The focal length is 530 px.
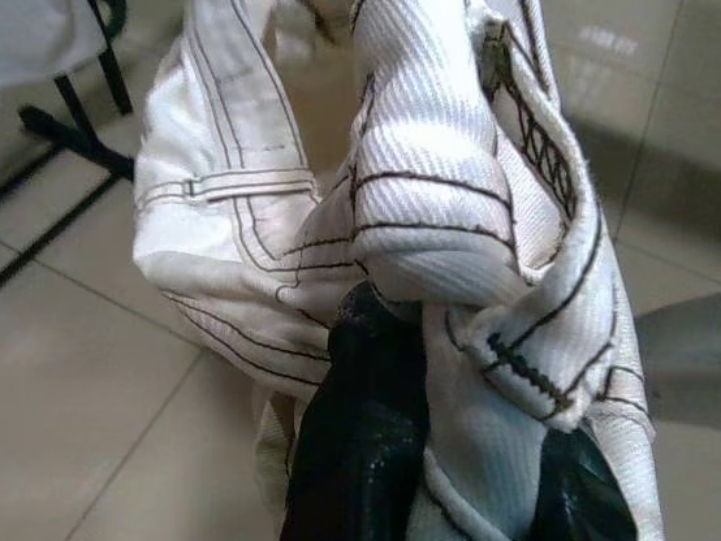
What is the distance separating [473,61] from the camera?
68 mm

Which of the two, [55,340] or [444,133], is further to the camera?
[55,340]

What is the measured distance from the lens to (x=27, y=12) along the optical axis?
0.72 meters

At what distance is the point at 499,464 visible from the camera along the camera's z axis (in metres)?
0.06

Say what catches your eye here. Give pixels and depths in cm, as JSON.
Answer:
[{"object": "cloth", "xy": [441, 203], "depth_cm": 5.9}]

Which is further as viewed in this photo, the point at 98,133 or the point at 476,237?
the point at 98,133

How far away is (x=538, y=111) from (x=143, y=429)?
847 millimetres

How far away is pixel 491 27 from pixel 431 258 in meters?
0.04

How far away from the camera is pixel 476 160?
62 mm

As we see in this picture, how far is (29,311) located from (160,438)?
0.31 m

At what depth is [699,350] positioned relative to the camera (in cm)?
32.3

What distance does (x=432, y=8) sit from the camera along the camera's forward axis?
0.235 feet

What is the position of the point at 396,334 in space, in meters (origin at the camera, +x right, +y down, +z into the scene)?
(0.005, 0.008, 0.067)

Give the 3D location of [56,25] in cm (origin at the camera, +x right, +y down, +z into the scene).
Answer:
(-42.7, -34.6, 75.3)

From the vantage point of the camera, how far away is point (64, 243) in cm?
92.5

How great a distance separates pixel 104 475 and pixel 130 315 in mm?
245

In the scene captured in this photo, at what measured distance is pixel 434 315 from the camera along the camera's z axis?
0.203ft

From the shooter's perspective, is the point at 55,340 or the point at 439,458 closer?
the point at 439,458
